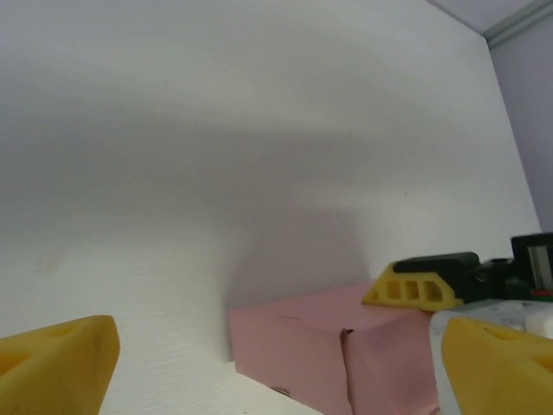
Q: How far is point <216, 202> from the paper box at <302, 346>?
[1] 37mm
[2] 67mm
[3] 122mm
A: [3] 122mm
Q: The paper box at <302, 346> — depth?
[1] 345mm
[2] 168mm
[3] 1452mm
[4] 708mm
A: [2] 168mm
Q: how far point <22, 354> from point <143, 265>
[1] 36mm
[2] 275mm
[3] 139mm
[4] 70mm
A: [3] 139mm
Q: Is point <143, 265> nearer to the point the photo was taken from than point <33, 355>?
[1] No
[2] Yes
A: [1] No
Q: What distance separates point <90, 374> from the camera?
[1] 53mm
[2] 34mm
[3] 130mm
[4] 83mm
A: [4] 83mm
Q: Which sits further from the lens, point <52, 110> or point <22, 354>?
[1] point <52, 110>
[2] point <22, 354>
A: [1] point <52, 110>
